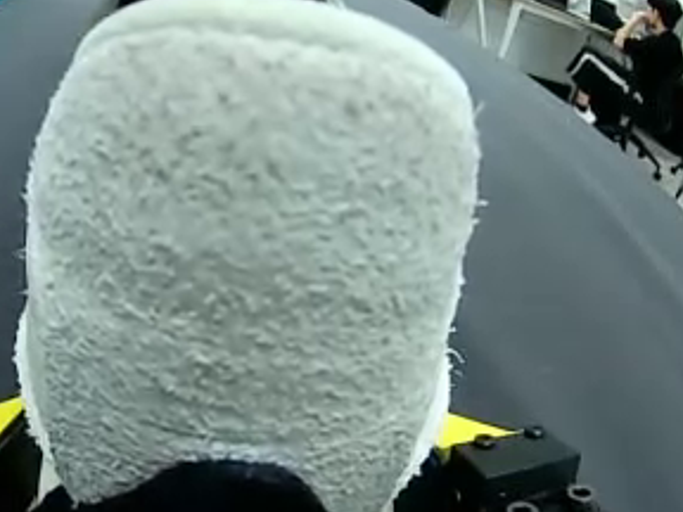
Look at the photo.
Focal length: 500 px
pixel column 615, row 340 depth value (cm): 21
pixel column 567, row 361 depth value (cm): 19
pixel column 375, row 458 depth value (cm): 7
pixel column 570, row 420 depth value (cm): 17
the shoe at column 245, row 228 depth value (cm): 5
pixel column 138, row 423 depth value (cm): 5
